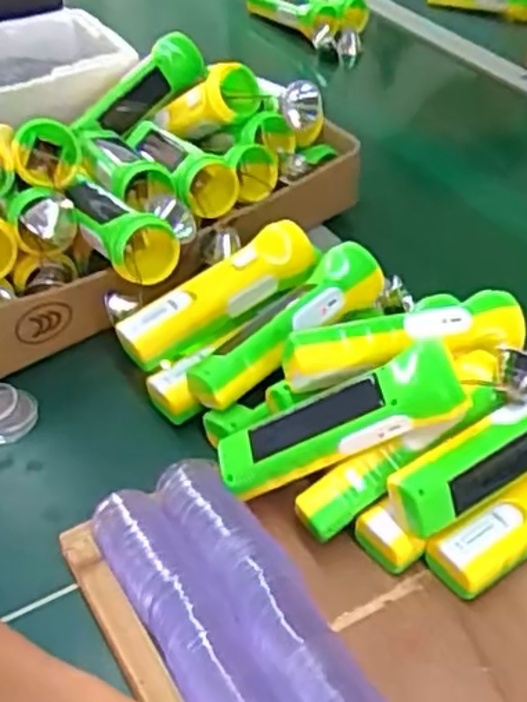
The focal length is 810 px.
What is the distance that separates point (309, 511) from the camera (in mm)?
503

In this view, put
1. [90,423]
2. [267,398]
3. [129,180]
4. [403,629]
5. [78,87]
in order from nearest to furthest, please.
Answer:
[403,629] → [267,398] → [90,423] → [129,180] → [78,87]

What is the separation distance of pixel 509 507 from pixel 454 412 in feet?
0.231

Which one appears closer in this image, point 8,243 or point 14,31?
point 8,243

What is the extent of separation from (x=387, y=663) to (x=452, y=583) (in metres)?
0.064

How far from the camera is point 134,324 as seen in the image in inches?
23.58

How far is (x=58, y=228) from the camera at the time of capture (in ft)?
2.103

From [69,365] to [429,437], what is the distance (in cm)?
29.7

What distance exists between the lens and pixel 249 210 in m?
0.729

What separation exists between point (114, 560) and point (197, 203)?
1.136ft

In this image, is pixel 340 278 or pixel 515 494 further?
pixel 340 278

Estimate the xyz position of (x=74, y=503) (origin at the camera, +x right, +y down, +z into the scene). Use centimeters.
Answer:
(-13.3, 10.8, 56.9)

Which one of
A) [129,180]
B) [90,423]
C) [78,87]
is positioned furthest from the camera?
[78,87]

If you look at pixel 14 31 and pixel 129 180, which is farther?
pixel 14 31

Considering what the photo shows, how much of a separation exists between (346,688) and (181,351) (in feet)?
0.976

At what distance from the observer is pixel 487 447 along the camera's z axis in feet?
1.577

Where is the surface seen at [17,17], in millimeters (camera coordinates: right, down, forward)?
(-273, -368, 948)

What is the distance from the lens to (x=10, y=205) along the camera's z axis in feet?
2.163

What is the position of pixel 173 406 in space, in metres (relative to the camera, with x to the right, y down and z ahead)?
(-0.066, 0.042, 0.596)

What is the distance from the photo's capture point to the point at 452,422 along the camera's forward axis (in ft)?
1.661

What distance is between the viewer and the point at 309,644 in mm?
431

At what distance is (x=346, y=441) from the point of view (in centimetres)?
49.7

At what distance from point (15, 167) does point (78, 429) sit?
21.8 centimetres
